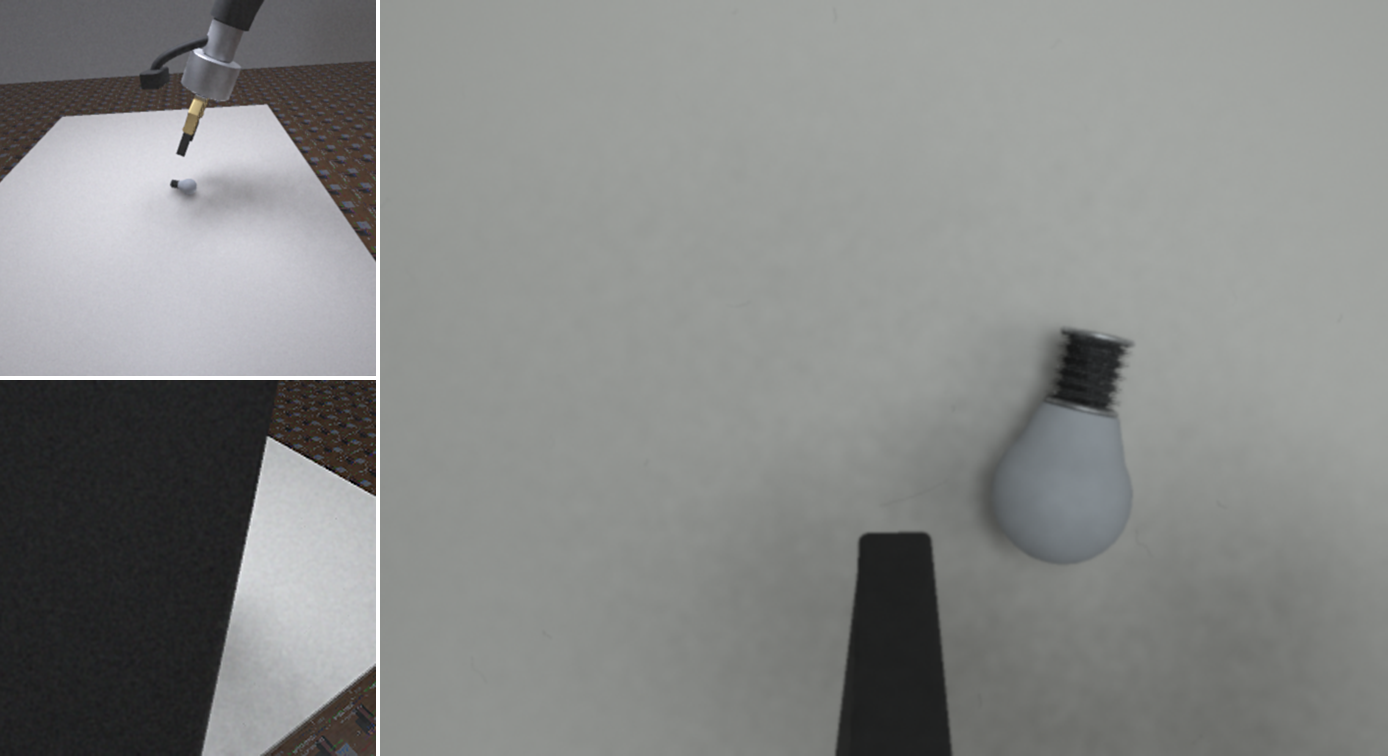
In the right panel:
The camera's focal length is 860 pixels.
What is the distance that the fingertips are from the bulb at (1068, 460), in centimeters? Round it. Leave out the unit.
7

